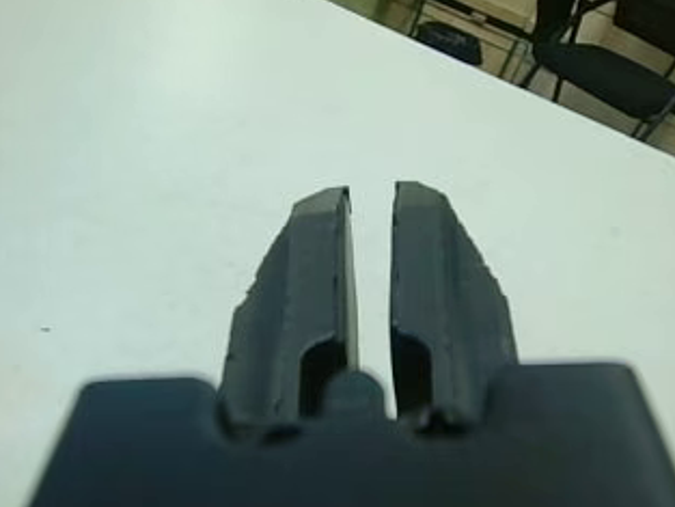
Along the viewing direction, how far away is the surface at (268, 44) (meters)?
0.494 m
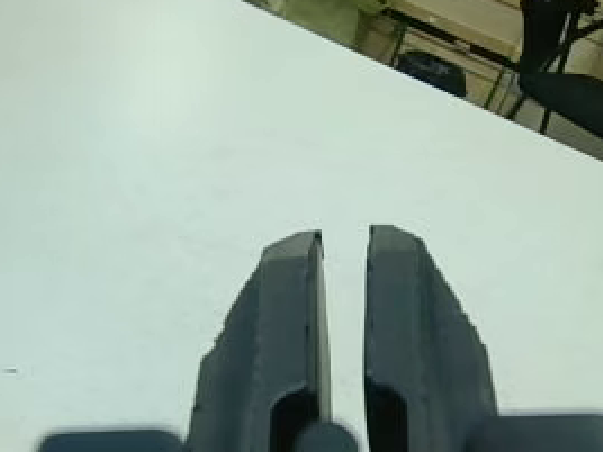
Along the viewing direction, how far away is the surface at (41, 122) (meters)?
0.368 m
